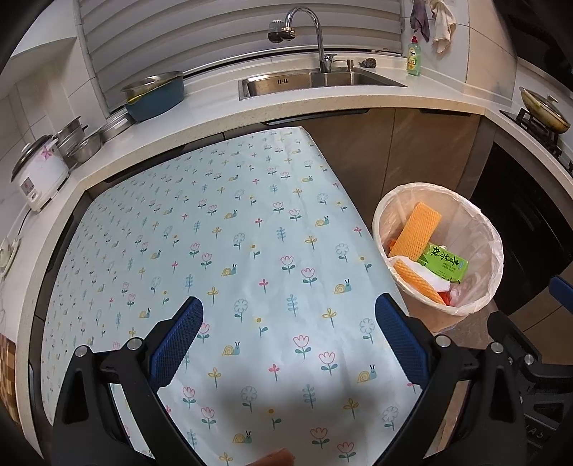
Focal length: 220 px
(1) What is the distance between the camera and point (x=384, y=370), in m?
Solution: Approx. 0.168 meters
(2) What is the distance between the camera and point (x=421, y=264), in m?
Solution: Approx. 0.380 meters
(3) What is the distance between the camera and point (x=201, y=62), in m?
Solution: Approx. 0.760 meters
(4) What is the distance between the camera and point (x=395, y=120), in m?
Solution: Approx. 0.565 meters
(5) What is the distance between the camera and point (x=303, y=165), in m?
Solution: Approx. 0.388 meters
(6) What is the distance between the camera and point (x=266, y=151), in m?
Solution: Approx. 0.442 meters
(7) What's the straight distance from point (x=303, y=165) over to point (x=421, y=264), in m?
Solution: Approx. 0.303 meters
